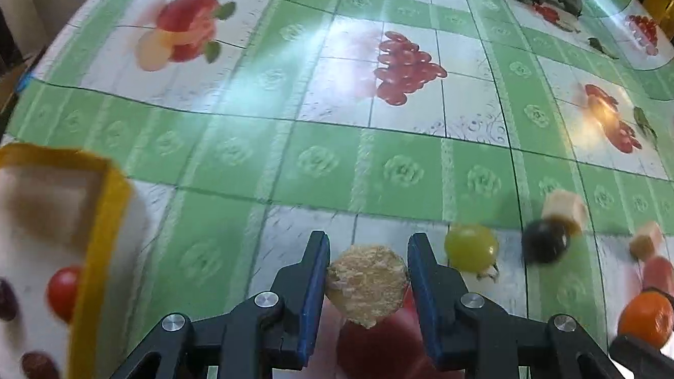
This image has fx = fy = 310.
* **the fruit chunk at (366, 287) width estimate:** 31 mm
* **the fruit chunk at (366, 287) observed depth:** 107 mm
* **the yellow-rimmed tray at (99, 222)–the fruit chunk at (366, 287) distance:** 119 mm
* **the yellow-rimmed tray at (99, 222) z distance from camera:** 99 mm
